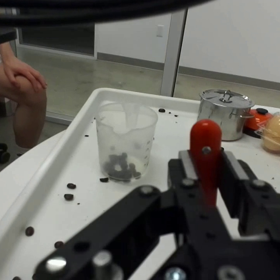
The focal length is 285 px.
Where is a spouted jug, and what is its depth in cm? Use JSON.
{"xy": [127, 143], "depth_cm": 34.4}
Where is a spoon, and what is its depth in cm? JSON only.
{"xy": [206, 134], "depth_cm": 16.3}
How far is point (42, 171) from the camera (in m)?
0.34
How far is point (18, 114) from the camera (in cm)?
113.3
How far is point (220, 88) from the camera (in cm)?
285.5
